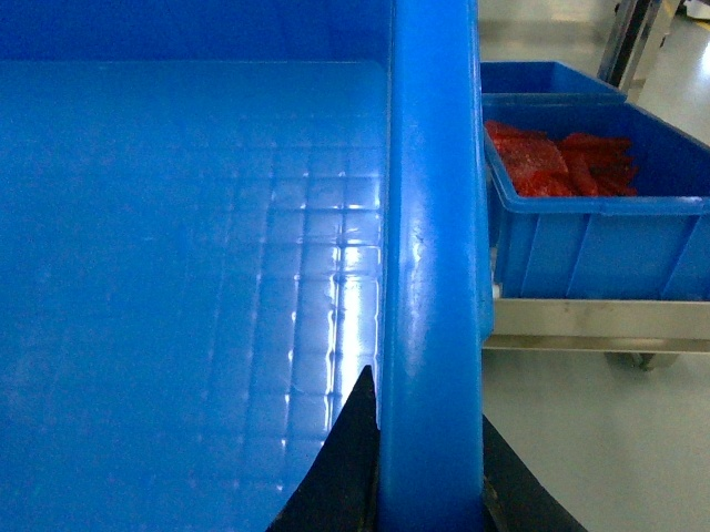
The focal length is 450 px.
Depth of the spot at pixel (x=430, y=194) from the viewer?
~8.3 centimeters
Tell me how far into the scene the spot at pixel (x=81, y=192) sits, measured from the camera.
~27.1 centimeters
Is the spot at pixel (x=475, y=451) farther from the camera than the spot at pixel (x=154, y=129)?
no
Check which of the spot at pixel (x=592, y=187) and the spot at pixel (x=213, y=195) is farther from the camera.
the spot at pixel (x=592, y=187)
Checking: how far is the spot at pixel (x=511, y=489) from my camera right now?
~6.3 centimeters
